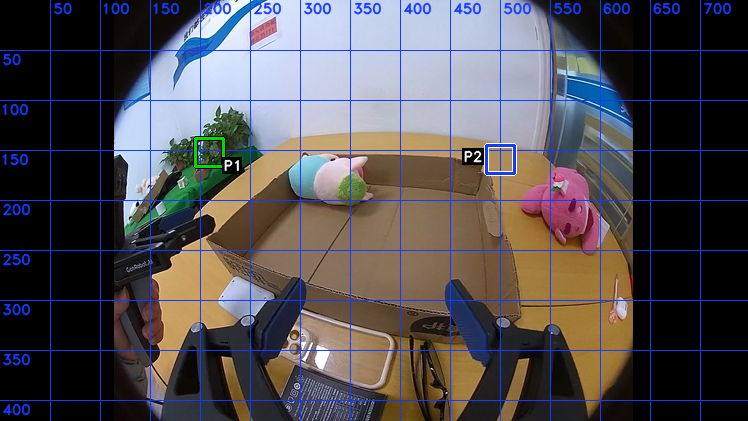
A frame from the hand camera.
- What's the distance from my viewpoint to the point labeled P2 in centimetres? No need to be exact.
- Roughly 60 centimeters.
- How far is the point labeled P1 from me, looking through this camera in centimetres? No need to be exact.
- 82 centimeters or so.
